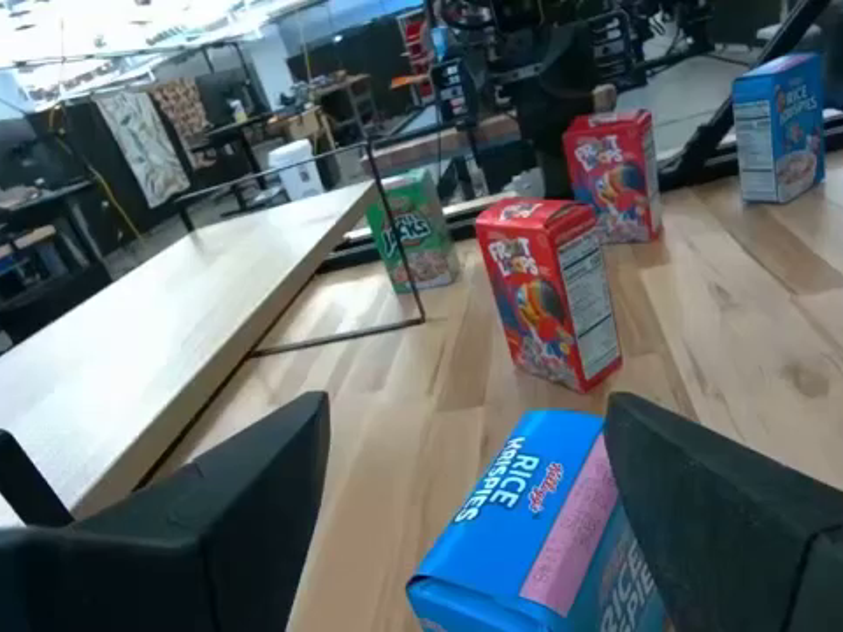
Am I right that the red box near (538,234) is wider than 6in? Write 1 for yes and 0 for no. 0
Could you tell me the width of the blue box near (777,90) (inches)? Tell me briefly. Best guess: 3.2in.
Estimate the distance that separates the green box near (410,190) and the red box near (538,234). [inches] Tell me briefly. Around 10.6in, point to point.
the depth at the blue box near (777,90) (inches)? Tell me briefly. Somewhere near 20.1in.
